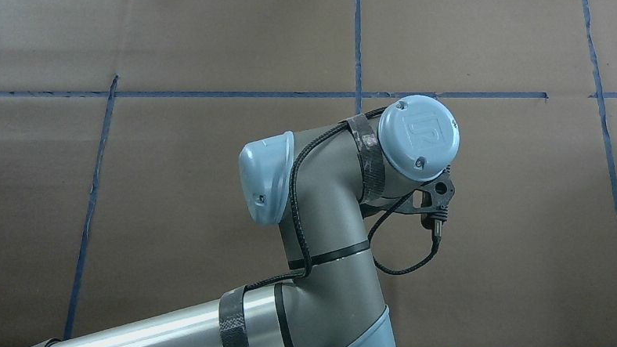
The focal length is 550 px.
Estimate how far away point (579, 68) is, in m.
0.924
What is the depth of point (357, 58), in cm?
92.7
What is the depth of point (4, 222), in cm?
81.7
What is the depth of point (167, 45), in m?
0.931
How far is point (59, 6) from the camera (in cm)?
95.0
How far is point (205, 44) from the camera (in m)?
0.931
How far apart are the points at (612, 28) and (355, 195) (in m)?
0.676
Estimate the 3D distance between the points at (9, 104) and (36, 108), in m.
0.042
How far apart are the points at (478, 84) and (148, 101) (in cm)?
54.1
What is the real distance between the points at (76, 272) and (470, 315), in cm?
57.0
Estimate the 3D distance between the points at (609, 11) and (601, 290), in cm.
48.9
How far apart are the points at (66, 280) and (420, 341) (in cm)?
51.5
